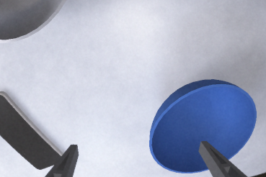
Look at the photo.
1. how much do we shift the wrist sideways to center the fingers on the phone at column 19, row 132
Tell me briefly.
Best guess: 16.4 centimetres left.
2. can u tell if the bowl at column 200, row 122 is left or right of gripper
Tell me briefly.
Right.
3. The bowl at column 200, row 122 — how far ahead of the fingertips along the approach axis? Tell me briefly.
Close to 12.6 centimetres.
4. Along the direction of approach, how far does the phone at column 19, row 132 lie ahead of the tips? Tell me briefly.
Still 13.0 centimetres.
